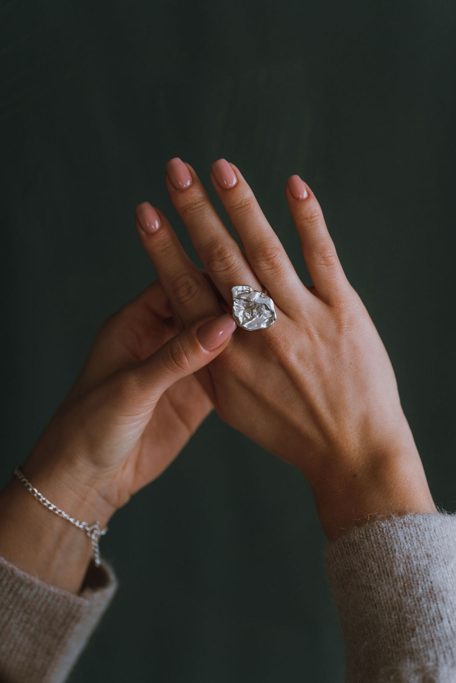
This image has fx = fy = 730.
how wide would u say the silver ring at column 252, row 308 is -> 0.8 inches or so.
